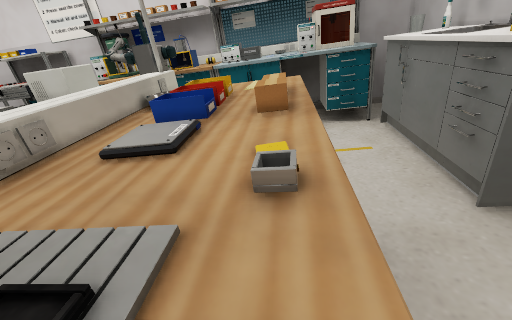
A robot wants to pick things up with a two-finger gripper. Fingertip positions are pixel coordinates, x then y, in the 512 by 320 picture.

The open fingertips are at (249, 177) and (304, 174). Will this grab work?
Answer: Yes

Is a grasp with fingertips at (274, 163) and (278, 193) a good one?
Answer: Yes

